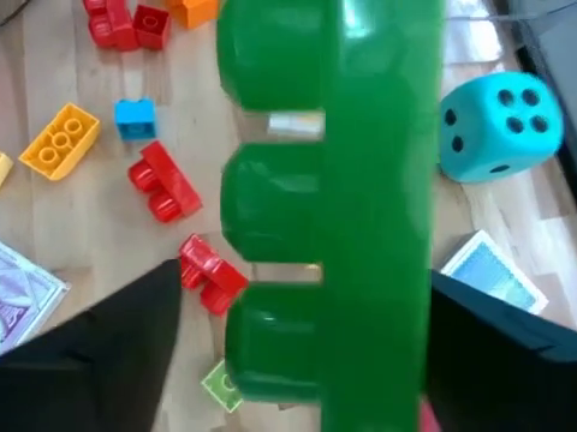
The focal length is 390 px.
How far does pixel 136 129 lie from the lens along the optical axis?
1.096ft

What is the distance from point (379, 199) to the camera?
6.6 cm

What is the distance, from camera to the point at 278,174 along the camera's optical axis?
7.1 centimetres

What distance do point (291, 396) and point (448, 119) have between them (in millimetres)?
372

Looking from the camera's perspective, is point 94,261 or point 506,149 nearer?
point 94,261

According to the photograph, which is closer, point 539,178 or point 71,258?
point 71,258

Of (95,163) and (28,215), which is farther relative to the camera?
(95,163)

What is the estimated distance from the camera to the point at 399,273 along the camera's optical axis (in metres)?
0.07

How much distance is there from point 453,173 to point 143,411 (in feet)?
1.24

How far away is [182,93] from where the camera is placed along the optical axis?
371mm

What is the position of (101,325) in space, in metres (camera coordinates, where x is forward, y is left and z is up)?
(0.066, 0.033, -0.019)

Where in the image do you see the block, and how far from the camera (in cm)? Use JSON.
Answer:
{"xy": [337, 205], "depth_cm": 6.7}

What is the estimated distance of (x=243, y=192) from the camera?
0.237 ft

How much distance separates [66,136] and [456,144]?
0.35m

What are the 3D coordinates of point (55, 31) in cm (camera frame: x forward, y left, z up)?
(35.6, 22.3, 17.7)

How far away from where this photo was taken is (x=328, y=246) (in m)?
0.07

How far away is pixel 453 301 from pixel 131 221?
0.30m

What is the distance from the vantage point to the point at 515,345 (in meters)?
0.07
